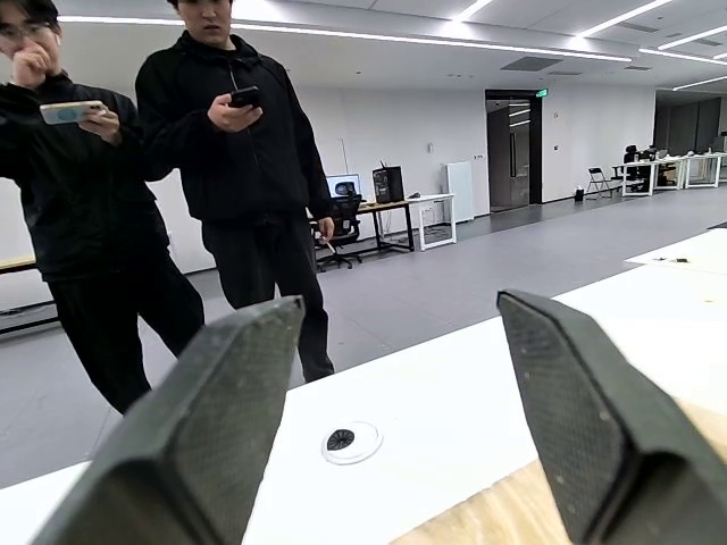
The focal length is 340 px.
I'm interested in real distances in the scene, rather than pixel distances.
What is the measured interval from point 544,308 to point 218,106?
104.4cm

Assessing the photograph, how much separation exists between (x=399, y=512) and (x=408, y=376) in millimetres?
199

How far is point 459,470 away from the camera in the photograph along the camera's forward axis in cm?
30.2

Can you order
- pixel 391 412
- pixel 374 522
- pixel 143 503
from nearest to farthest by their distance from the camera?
pixel 143 503
pixel 374 522
pixel 391 412

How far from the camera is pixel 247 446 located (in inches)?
2.69

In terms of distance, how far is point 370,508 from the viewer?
274mm

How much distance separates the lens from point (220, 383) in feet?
0.20

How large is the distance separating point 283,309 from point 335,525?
0.815 feet

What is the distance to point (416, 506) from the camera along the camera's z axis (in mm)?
270

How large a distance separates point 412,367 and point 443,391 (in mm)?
65

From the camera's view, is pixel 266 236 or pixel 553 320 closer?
pixel 553 320

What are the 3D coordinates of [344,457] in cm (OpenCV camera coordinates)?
(-2.9, 15.8, 32.8)

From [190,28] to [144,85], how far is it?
0.20 metres

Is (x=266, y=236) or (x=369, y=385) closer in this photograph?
(x=369, y=385)

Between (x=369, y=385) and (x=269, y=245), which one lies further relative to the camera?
(x=269, y=245)

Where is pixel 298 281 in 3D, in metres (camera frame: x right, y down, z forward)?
(-0.274, -0.037, 1.226)

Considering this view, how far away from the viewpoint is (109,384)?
1.03 metres

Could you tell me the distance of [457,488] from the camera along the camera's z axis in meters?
0.28

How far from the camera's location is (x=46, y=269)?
3.088 feet

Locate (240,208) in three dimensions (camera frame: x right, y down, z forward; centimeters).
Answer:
(-40.8, -25.2, 104.3)

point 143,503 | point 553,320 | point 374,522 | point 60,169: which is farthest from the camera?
point 60,169

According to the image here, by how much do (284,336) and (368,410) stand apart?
1.089ft

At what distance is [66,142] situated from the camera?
0.89m
